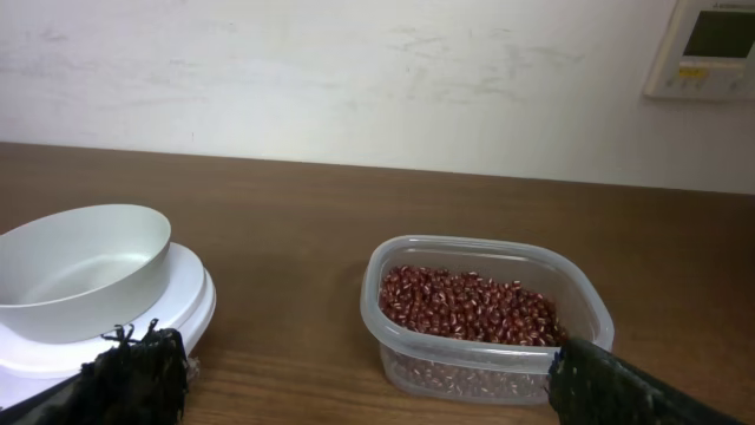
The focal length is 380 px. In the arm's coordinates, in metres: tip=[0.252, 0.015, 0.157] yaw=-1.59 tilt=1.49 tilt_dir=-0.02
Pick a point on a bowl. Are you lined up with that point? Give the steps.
Bowl: pixel (83, 257)
Spot straight below the gripper: below the picture
Gap right in the picture ≈ -0.240 m
Gap up in the picture ≈ 0.187 m
Picture right, in the arm's axes = (cos(yaw), sin(yaw)) = (cos(-1.59), sin(-1.59)) = (-0.019, -1.000)
Picture up, in the arm's axes = (-sin(yaw), cos(yaw)) = (1.000, -0.019)
Move = gap right · picture right + gap up · picture up = -0.240 · (-0.019, -1.000) + 0.187 · (1.000, -0.019) = (0.192, 0.236) m
Target = tip + move = (0.252, 0.015) + (0.192, 0.236) = (0.444, 0.251) m
Length of the move = √(0.192² + 0.236²) = 0.304 m
Lined up (within 0.02 m)? 0.304 ≥ 0.02, so no
